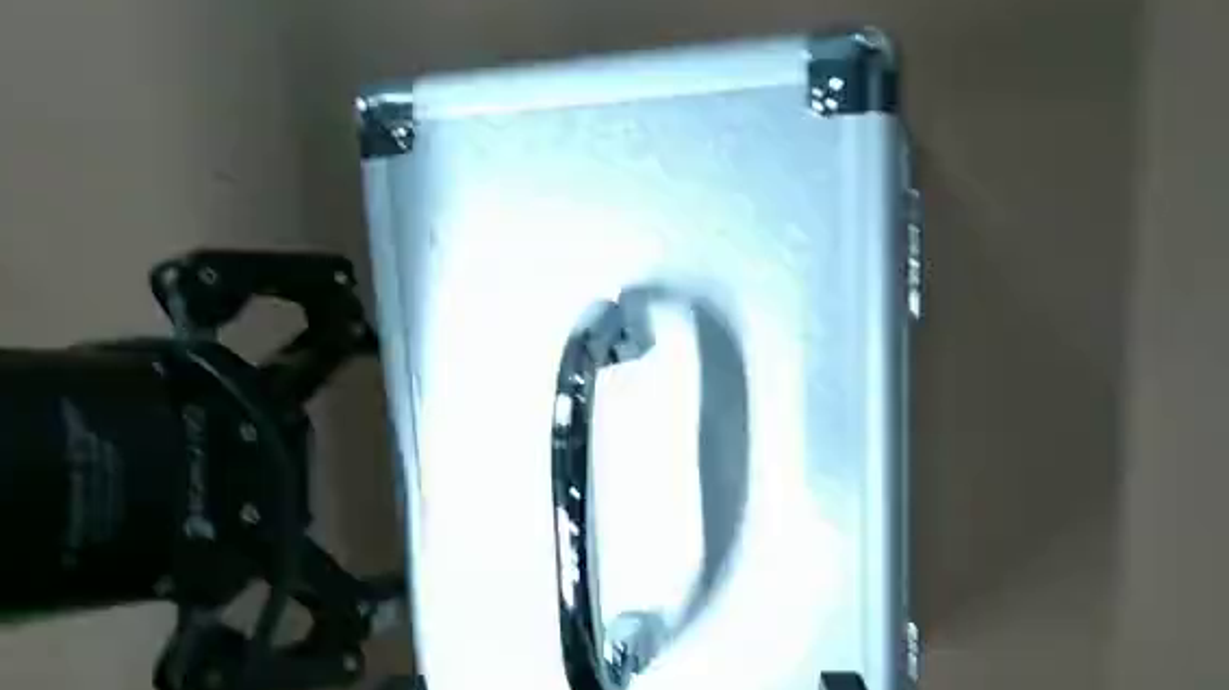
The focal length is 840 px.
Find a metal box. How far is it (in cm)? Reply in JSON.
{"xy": [641, 254], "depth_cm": 22.9}
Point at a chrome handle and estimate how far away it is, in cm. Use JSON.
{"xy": [602, 656], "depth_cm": 21.4}
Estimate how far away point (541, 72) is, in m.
0.23
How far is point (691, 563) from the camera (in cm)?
24.4
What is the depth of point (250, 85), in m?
0.43
